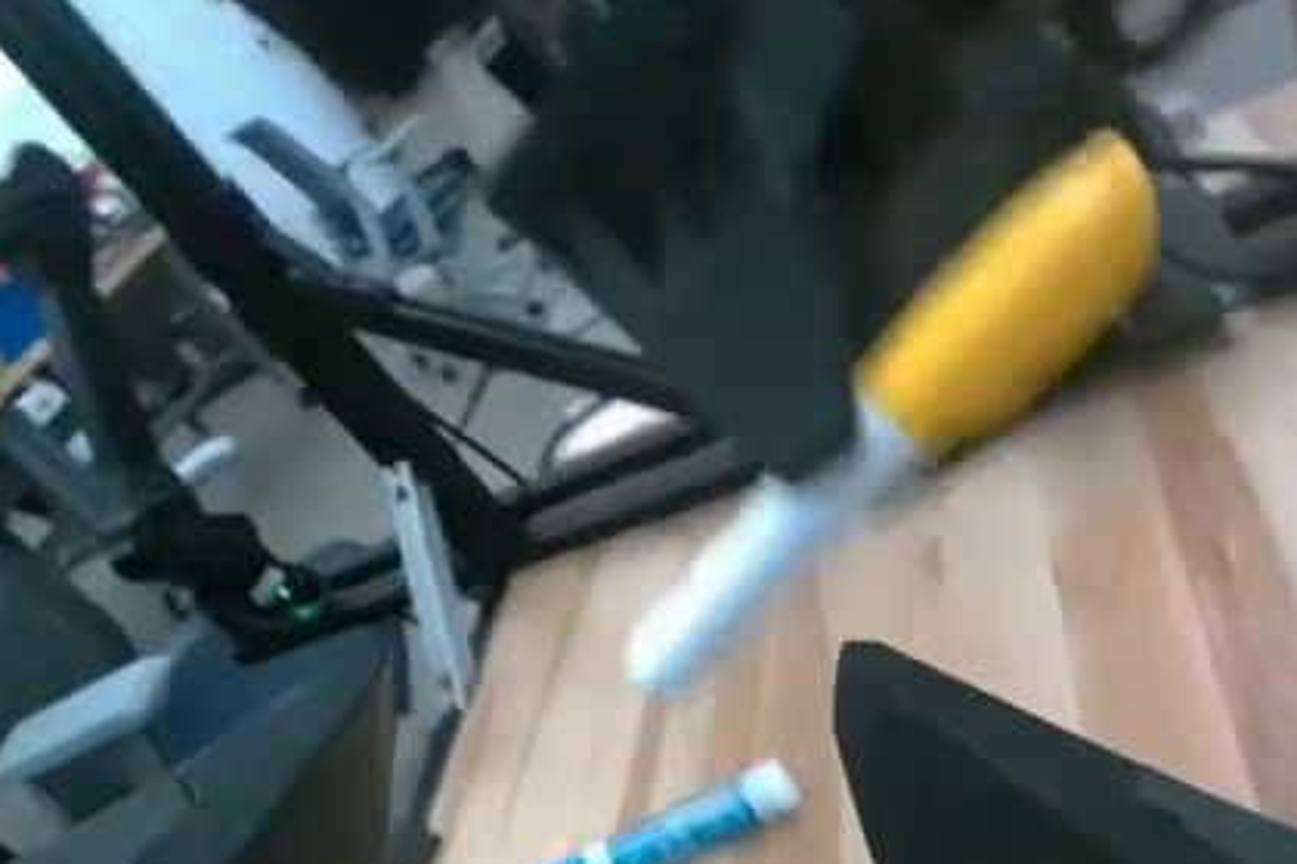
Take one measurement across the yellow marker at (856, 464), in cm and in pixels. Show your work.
Physical span ≈ 8.8 cm
Edge pixels: (638, 683), (1148, 173)
Span in pixels = √((1148 − 638)² + (683 − 173)²) = 721 px
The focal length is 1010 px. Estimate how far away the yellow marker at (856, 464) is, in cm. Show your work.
Distance = focal length × physical span / span in pixels = 1010 × 8.8 / 721 = 12.3 cm
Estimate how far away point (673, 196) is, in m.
0.156
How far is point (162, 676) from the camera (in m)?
1.091
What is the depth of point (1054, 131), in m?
0.173
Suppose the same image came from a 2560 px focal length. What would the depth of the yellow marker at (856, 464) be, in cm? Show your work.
Distance = focal length × physical span / span in pixels = 2560 × 8.8 / 721 = 31.2 cm
